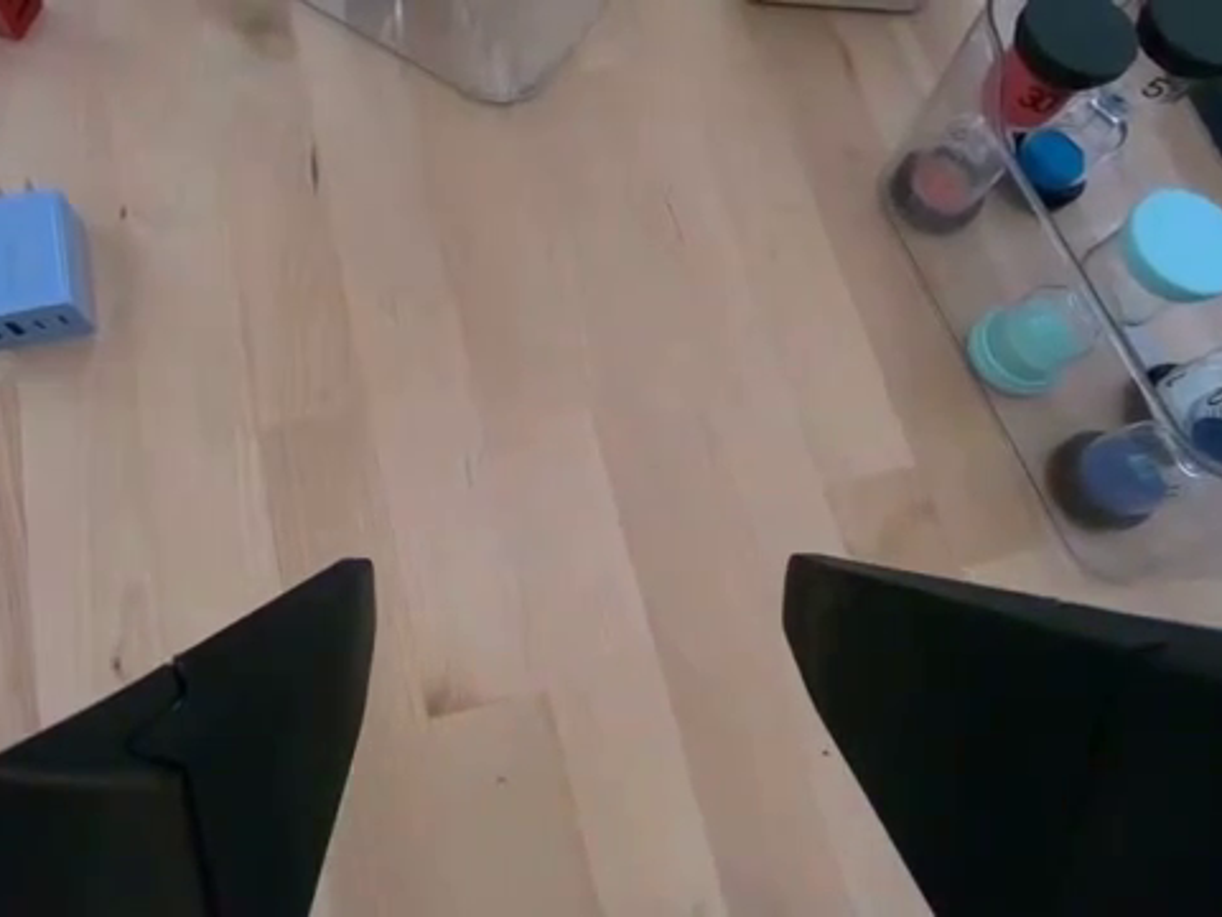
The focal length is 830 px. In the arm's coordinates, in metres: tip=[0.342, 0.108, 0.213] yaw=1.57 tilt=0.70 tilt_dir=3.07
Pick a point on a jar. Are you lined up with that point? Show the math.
Jar: pixel (1169, 263)
Going straight down, the gripper lands at: (504, 693)
Offset right in the image ≈ 0.234 m
Offset up in the image ≈ 0.146 m
Image right, in the arm's axes = (cos(yaw), sin(yaw)) = (cos(1.57), sin(1.57)) = (0.001, 1.000)
Image up, in the arm's axes = (-sin(yaw), cos(yaw)) = (-1.000, 0.001)
Move = offset right × image right + offset up × image up = 0.234 × (0.001, 1.000) + 0.146 × (-1.000, 0.001) = (-0.146, 0.234) m
Target = tip + move = (0.342, 0.108) + (-0.146, 0.234) = (0.196, 0.342) m
Length of the move = √((-0.146)² + 0.234²) = 0.276 m
Lined up (within 0.02 m)? 0.276 ≥ 0.02, so no
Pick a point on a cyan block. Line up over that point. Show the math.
Cyan block: pixel (16, 233)
Going straight down, the gripper lands at: (504, 693)
Offset right in the image ≈ -0.202 m
Offset up in the image ≈ 0.175 m
Image right, in the arm's axes = (cos(yaw), sin(yaw)) = (cos(1.57), sin(1.57)) = (0.001, 1.000)
Image up, in the arm's axes = (-sin(yaw), cos(yaw)) = (-1.000, 0.001)
Move = offset right × image right + offset up × image up = -0.202 × (0.001, 1.000) + 0.175 × (-1.000, 0.001) = (-0.175, -0.202) m
Target = tip + move = (0.342, 0.108) + (-0.175, -0.202) = (0.167, -0.094) m
Length of the move = √((-0.175)² + (-0.202)²) = 0.267 m
Lined up to begin with (within 0.02 m)? 0.267 ≥ 0.02, so no
